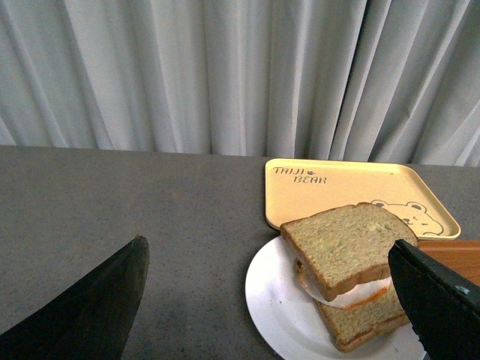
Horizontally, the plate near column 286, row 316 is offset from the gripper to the right.
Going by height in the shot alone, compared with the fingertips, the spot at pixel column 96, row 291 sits lower.
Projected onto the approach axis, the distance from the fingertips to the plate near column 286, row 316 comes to 143 millimeters.
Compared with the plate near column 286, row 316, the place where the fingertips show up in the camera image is higher.
